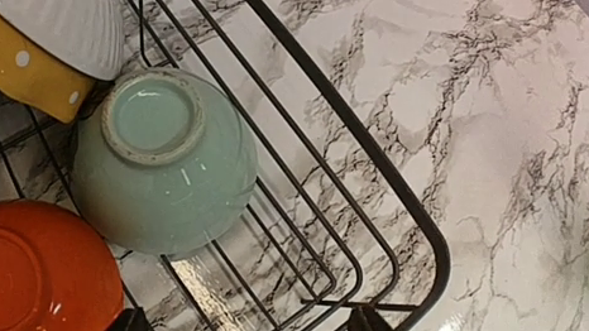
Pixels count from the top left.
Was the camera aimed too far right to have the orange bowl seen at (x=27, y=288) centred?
yes
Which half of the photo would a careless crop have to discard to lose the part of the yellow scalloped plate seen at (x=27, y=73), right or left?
left
